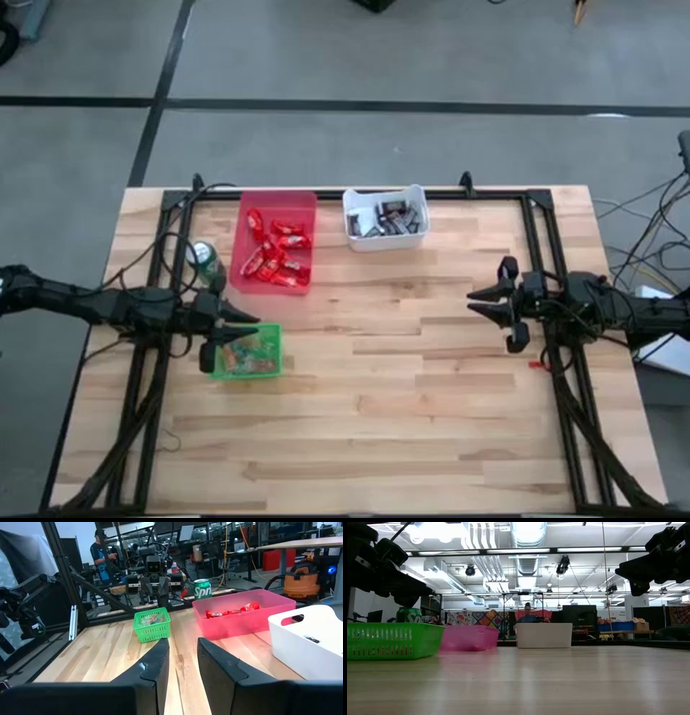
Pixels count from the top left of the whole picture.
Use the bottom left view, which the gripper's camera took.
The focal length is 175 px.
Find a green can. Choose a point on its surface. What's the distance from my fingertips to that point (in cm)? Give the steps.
Where the fingertips would meet: pixel (187, 647), depth ≈ 10.9 cm
Green can: pixel (203, 588), depth ≈ 62.6 cm
Forward = object depth - fingertip depth = 62.6 - 10.9 = 51.7 cm
Right of the fingertips ≈ 10.5 cm
Down from the fingertips ≈ -12.1 cm
Straight-line distance = sqrt(forward^2 + right^2 + down^2) = sqrt(51.7^2 + 10.5^2 + (-12.1)^2) = 54.1 cm
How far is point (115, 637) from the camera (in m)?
0.612
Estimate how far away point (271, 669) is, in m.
0.330
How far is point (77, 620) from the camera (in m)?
0.735
